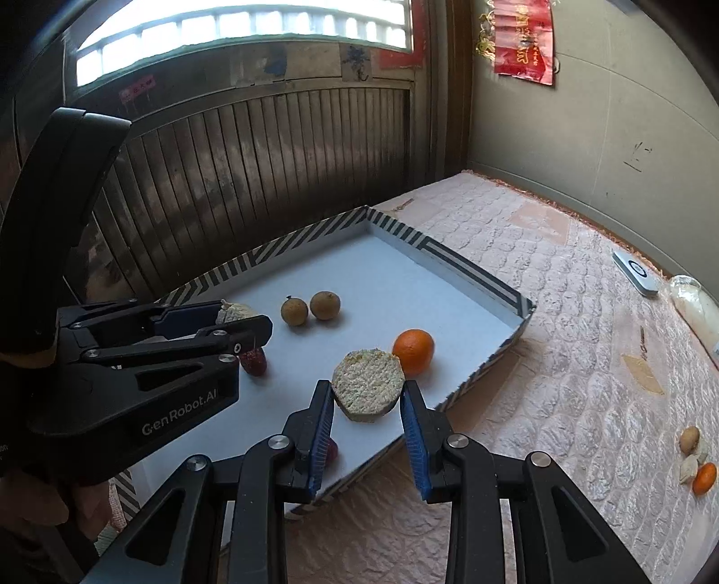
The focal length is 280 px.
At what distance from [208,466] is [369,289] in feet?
0.70

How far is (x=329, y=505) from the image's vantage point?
134mm

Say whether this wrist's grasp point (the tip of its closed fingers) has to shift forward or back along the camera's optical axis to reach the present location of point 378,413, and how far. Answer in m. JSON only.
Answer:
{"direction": "back", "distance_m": 0.022}

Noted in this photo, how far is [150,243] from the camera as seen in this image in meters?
0.28

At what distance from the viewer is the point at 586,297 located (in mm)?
245

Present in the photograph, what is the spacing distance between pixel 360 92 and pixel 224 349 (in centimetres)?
51.2

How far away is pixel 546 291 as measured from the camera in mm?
252

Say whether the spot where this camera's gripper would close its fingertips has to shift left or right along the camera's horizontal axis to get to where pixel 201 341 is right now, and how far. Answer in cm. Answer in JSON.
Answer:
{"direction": "left", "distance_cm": 7.0}

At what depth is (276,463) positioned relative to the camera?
6.8 cm

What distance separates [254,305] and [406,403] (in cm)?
19.3

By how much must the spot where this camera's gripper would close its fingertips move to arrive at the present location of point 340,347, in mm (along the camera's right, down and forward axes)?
(-17, -14, 84)

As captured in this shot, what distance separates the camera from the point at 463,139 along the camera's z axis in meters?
0.61

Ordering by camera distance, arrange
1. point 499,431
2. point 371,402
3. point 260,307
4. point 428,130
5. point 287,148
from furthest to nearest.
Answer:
point 428,130, point 287,148, point 260,307, point 499,431, point 371,402

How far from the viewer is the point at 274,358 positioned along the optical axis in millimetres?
208

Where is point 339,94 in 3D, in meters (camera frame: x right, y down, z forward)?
(-0.037, -0.387, 0.360)

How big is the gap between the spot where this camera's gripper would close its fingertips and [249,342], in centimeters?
6.7

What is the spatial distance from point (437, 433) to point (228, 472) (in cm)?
6.5

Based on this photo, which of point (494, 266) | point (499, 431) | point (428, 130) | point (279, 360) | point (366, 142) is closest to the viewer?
point (499, 431)

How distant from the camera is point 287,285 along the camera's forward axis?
268 millimetres

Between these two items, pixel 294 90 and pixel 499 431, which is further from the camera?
pixel 294 90

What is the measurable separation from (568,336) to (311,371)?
23.5cm

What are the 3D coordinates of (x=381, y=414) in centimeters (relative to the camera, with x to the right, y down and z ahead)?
(0.8, 3.9, 10.9)

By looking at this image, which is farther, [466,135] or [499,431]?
[466,135]

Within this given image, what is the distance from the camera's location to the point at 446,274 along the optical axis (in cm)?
25.6

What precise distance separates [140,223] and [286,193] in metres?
0.24

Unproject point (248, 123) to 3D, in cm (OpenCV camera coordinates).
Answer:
(-15.7, -27.3, 29.1)

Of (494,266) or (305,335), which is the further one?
(494,266)
